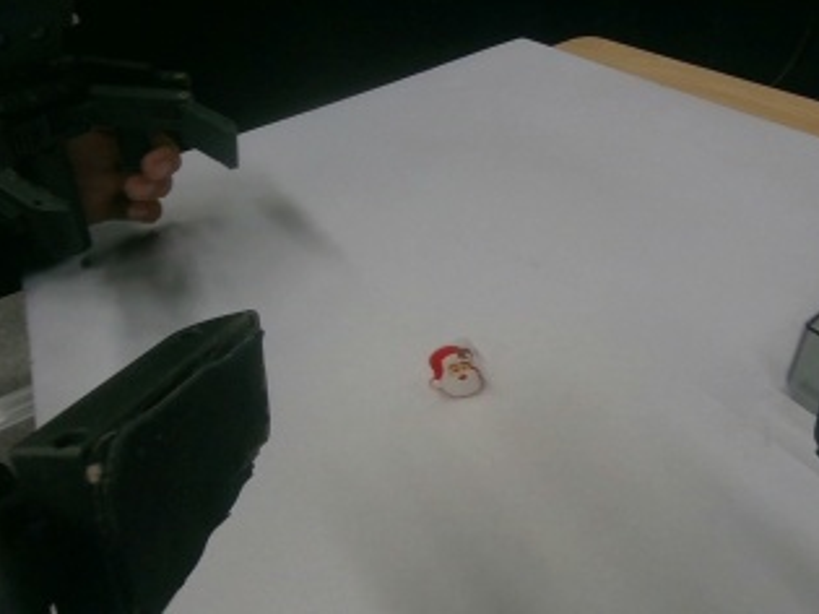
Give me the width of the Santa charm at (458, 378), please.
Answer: Maybe 2.1cm.
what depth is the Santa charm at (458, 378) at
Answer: Roughly 25.4cm from the viewpoint.
